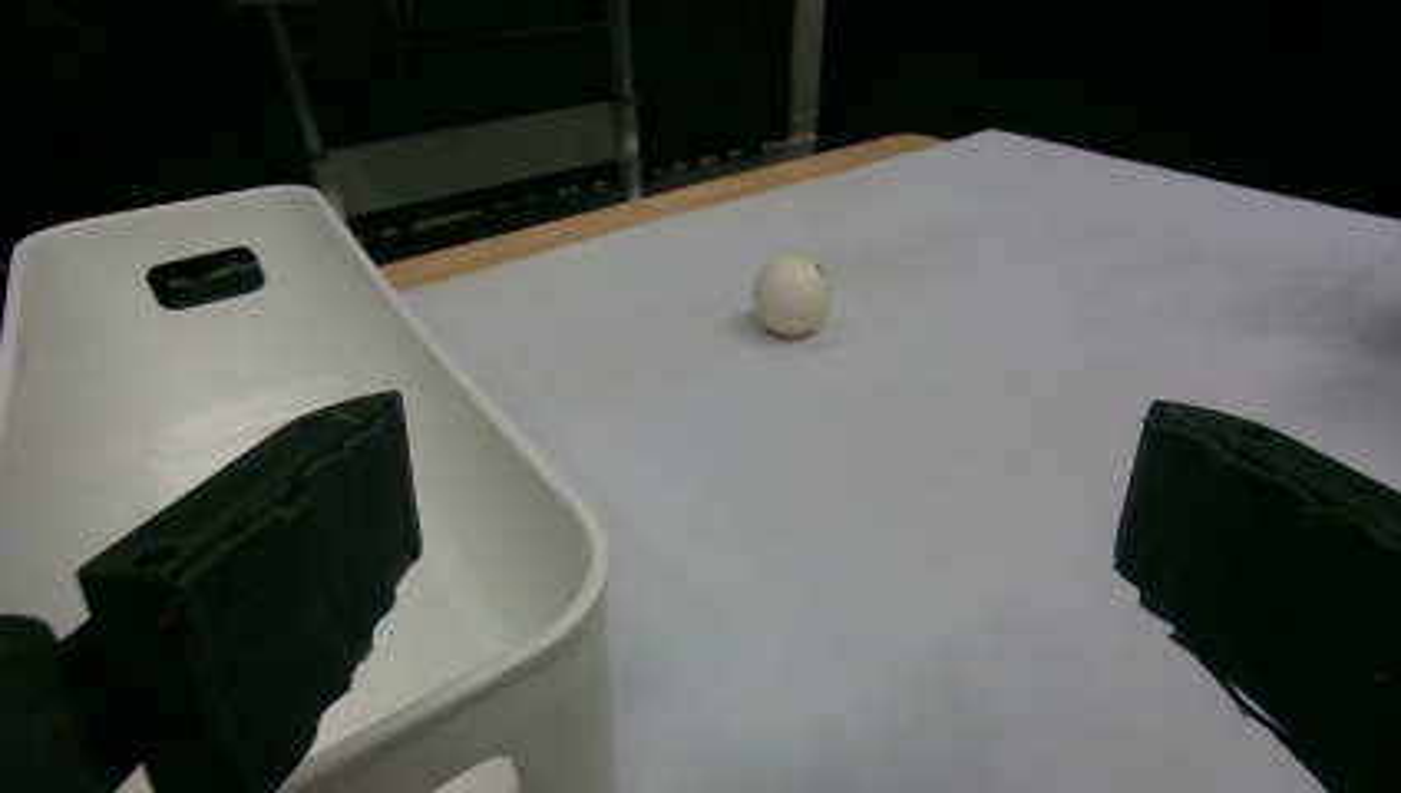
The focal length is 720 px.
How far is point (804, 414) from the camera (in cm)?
32.1
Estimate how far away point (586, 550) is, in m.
0.132
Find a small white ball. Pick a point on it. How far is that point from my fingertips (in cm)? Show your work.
Where the fingertips would meet: at (761, 444), depth ≈ 11.4 cm
Small white ball: at (794, 295), depth ≈ 35.6 cm
Ahead = object depth − fingertip depth = 35.6 − 11.4 = 24.2 cm
Right of the fingertips ≈ 3.7 cm
Down from the fingertips ≈ -5.8 cm
Distance = √(ahead² + right² + down²) = √(24.2² + 3.7² + (-5.8)²) = 25.2 cm
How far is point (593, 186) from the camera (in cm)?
236.3
